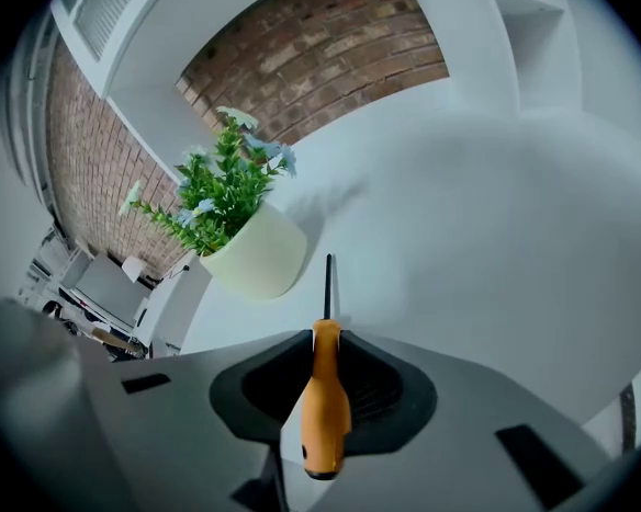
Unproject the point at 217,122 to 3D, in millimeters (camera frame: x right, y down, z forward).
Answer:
(-364, -464, 428)

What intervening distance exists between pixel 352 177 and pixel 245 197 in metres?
0.188

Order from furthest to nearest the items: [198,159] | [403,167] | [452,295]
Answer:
1. [403,167]
2. [198,159]
3. [452,295]

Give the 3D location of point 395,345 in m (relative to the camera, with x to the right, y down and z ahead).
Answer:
(0.050, 0.061, 0.098)

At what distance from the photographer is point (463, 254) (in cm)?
9.9

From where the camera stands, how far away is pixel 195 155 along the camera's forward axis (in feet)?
0.457

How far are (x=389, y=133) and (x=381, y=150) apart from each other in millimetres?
82

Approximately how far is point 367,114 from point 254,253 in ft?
1.623

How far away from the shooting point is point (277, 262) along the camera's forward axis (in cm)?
16.4

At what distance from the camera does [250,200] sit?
0.142 m

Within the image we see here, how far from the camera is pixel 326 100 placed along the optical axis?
38.6 centimetres

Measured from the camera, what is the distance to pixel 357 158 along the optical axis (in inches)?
11.29

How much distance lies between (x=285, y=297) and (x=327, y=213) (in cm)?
12.9

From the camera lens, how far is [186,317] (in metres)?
0.653

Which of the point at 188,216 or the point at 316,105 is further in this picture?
the point at 316,105

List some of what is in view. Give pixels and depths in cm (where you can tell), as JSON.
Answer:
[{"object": "pale pot", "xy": [238, 235], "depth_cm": 14.0}, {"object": "orange-handled screwdriver", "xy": [325, 406]}]

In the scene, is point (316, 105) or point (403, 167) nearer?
point (403, 167)

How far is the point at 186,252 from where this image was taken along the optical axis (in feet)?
3.183
